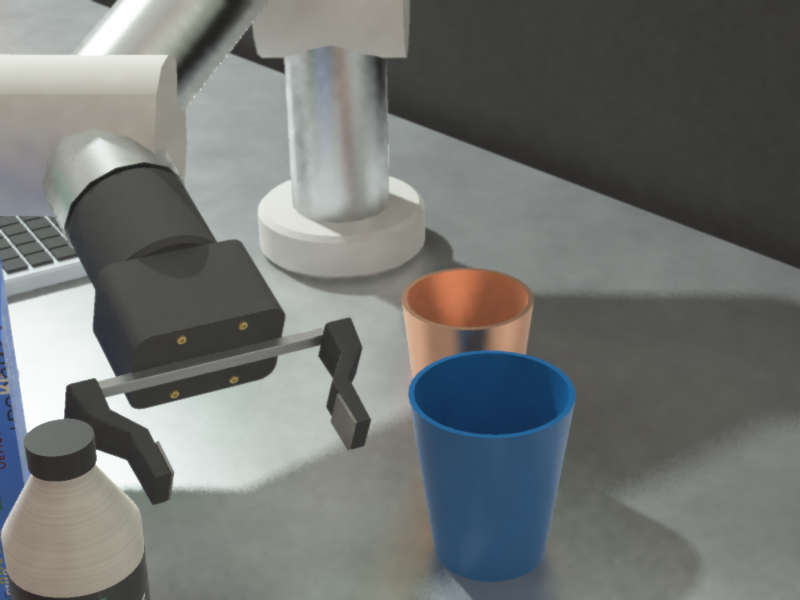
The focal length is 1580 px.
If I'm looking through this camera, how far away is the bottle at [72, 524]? Its depth is about 68 cm.
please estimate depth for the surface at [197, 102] I'd estimate 148 cm.
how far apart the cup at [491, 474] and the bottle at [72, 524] About 22 cm apart.
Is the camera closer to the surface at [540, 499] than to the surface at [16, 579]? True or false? False
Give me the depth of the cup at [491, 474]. Around 80 cm.
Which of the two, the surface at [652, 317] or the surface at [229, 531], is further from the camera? That's the surface at [652, 317].
